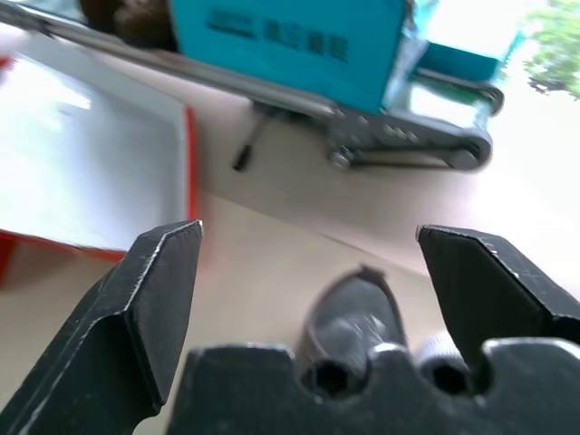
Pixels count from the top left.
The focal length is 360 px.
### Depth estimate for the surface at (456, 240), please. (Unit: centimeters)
Around 8.2cm

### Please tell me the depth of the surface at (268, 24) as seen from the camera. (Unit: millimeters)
Around 239mm

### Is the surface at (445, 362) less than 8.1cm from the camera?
Yes

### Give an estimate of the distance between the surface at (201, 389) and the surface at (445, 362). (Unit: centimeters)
Around 3.7cm

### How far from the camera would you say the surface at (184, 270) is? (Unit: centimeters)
Around 8.5cm

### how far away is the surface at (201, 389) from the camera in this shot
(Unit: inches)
Around 1.8in

